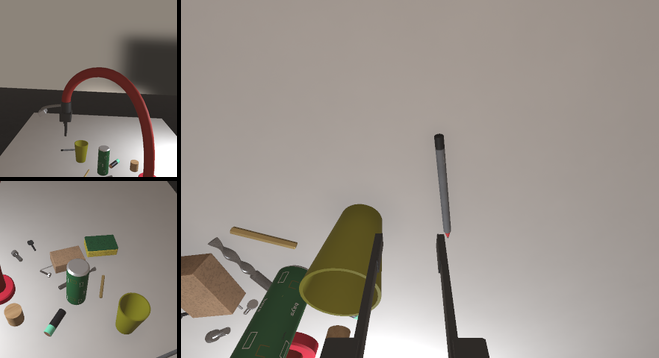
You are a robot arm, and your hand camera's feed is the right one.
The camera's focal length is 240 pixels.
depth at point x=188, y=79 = 20.9 cm
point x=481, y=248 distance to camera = 32.7 cm
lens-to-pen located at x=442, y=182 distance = 25.8 cm
